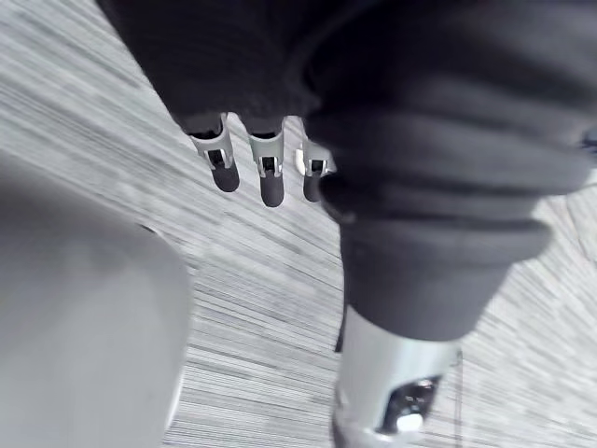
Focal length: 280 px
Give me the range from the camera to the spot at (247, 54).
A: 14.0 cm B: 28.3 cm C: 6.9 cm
C: 6.9 cm
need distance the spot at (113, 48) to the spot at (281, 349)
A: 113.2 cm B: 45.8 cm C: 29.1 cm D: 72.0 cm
D: 72.0 cm
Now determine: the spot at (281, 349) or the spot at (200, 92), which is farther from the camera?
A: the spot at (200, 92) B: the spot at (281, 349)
B: the spot at (281, 349)
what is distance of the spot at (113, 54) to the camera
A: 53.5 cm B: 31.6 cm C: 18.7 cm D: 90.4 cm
A: 53.5 cm
